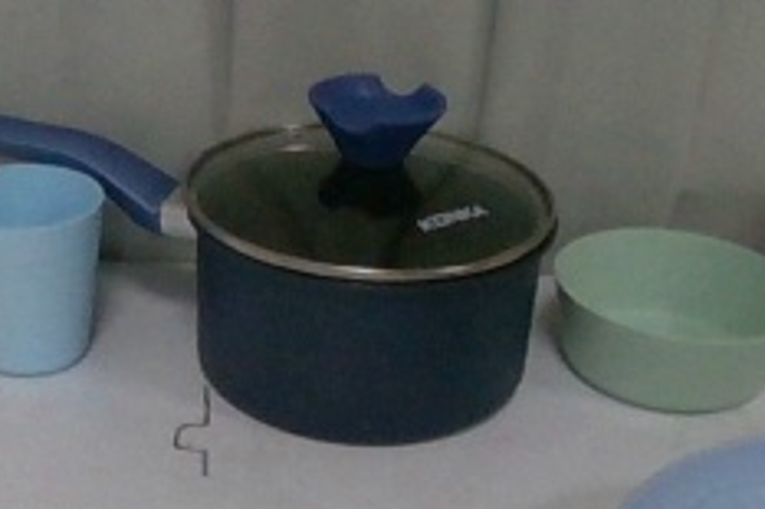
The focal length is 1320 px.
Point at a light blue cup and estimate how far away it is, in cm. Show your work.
Location: (21, 221)
Opposite edges: (21, 165), (21, 376)
Size in the image = 376 - 165 = 211 px
Physical size ≈ 10.3 cm
Depth = focal length × physical size / size in the image = 1320 × 10.3 / 211 = 64.4 cm
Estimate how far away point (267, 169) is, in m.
0.615
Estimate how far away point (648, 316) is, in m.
0.685
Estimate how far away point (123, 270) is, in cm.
72.4
